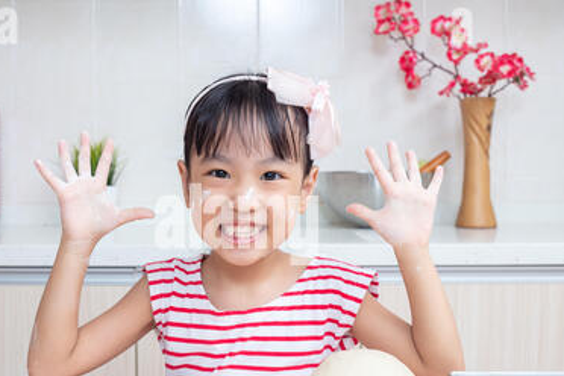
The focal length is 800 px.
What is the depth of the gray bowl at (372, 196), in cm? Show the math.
Edges: (318, 179), (430, 183)
Real size ≈ 27.0 cm
Size in the image = √((430 - 318)² + (183 - 179)²) = 112 px
Distance from the camera = focal length · real size / size in the image = 800 · 27.0 / 112 = 192.9 cm
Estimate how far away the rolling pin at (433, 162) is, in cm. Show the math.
Edges: (420, 172), (450, 153)
Real size ≈ 8.8 cm
Size in the image = √((450 - 420)² + (172 - 153)²) = 36 px
Distance from the camera = focal length · real size / size in the image = 800 · 8.8 / 36 = 195.6 cm
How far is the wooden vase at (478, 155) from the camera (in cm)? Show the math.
Edges: (476, 96), (476, 228)
Real size ≈ 32.6 cm
Size in the image = 228 - 96 = 132 px
Distance from the camera = focal length · real size / size in the image = 800 · 32.6 / 132 = 197.6 cm
